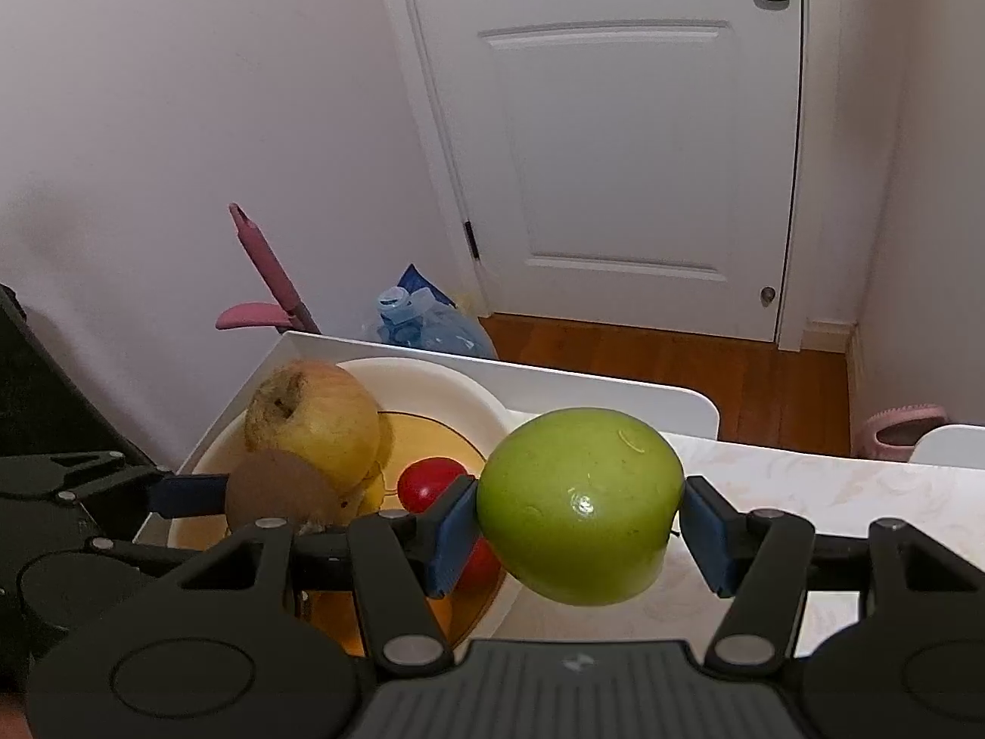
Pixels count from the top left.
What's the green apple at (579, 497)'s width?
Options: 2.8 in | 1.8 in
1.8 in
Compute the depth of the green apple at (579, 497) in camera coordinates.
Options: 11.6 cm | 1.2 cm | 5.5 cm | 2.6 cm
11.6 cm
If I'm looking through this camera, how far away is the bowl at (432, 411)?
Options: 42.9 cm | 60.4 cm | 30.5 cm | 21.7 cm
30.5 cm
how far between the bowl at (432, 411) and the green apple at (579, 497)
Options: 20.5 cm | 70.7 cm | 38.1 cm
20.5 cm
